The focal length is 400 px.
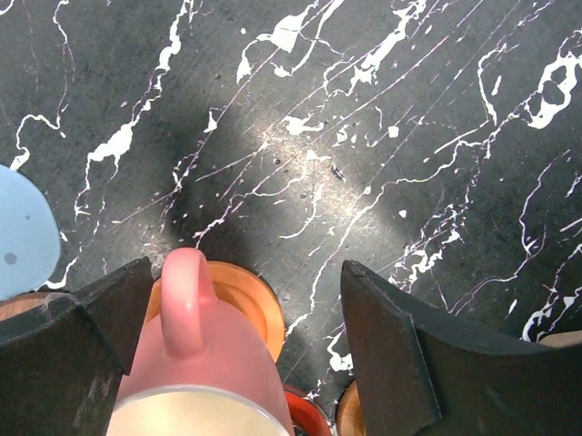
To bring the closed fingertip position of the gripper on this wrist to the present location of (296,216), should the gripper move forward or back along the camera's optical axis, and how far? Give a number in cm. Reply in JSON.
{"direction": "forward", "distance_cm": 8.3}

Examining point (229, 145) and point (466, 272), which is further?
point (466, 272)

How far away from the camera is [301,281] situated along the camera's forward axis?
0.24 metres

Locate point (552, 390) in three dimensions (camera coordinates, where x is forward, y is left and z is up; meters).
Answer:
(0.048, -0.031, -0.020)

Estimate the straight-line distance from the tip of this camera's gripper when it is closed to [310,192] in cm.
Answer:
9.3

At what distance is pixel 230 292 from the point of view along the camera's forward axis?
0.23 meters

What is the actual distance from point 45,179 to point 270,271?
136 millimetres

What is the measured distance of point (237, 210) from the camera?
0.23 m

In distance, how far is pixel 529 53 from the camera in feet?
0.76

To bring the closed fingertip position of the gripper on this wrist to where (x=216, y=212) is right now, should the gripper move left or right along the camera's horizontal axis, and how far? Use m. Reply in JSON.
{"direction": "left", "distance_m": 0.024}

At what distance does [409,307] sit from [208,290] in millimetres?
92

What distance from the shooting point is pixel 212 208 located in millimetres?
223

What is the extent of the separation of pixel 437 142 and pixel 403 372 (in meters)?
0.18

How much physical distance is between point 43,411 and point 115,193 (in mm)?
158

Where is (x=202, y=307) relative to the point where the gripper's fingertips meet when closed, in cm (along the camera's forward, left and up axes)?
(0.5, 1.7, -1.6)

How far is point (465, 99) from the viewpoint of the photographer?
23.2 cm

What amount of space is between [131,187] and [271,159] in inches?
3.13

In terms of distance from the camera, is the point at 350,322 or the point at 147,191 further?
the point at 147,191

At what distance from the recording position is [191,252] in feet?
0.48

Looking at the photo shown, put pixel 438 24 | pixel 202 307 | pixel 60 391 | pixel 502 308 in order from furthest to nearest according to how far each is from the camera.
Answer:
1. pixel 502 308
2. pixel 438 24
3. pixel 202 307
4. pixel 60 391

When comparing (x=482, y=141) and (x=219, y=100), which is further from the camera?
(x=482, y=141)

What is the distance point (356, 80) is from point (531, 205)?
0.14 m

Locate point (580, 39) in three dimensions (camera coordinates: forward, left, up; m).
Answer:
(0.235, -0.164, 0.101)

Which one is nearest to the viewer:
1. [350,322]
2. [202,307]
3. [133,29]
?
[350,322]

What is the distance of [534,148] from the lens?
0.24 meters

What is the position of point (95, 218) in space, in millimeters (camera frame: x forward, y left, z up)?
(214, 110, 0)

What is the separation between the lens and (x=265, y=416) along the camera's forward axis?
0.430 feet
